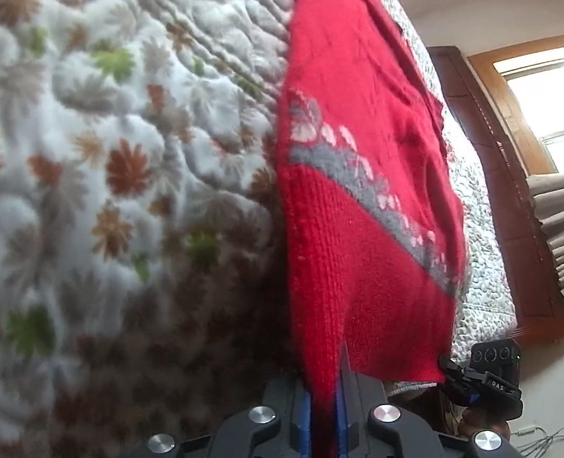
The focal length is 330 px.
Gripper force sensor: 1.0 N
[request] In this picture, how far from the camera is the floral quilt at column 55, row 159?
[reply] about 2.2 inches
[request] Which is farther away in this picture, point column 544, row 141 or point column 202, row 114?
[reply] point column 544, row 141
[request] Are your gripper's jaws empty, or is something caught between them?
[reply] Part of the red knitted fabric is caught between my jaws.
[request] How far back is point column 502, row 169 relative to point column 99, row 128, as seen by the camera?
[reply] about 49.1 inches
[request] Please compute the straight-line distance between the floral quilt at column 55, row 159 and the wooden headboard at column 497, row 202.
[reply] about 63.0 inches
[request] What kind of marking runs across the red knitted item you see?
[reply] A grey band with pale, whitish shapes beside it runs across the red knit.
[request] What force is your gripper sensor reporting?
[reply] My gripper force sensor is reporting 1.0 N.
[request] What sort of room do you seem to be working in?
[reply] A bedroom
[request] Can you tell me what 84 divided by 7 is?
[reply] 84 divided by 7 is 12.
